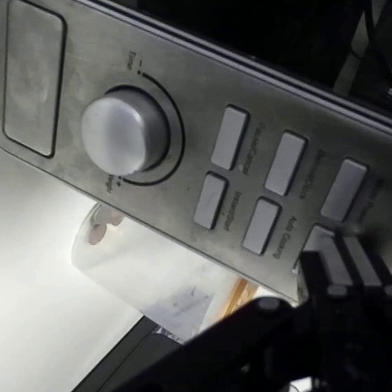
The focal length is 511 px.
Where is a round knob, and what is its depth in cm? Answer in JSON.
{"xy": [119, 135], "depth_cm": 19.1}
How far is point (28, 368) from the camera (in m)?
0.422
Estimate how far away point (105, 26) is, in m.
0.189
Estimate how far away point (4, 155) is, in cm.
28.4
